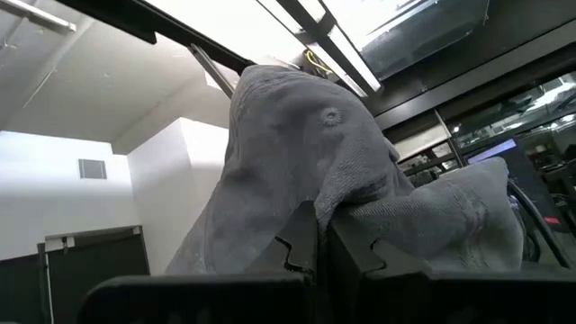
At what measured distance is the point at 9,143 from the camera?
2.837 metres

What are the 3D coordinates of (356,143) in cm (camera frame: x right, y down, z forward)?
(2.5, -0.8, 11.6)

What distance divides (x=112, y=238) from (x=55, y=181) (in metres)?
0.989

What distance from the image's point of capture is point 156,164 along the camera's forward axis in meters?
3.284

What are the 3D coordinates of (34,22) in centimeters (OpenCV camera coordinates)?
(-181.9, -98.2, 203.1)

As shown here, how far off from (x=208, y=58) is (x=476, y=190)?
74.4 centimetres

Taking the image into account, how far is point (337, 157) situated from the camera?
0.374 feet

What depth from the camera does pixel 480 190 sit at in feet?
0.383

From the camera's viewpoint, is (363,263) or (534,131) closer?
(363,263)

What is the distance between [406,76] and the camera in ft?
11.021

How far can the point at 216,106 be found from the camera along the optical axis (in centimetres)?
321.6

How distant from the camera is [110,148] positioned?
138.12 inches

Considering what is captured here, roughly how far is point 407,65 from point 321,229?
3.500 metres

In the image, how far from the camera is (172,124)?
128.72 inches

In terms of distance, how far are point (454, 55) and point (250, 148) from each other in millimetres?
3684

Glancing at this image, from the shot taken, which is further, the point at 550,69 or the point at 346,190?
the point at 550,69

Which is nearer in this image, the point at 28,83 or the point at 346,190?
the point at 346,190

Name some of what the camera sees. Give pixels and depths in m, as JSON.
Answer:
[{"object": "top button", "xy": [332, 115], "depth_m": 0.127}]
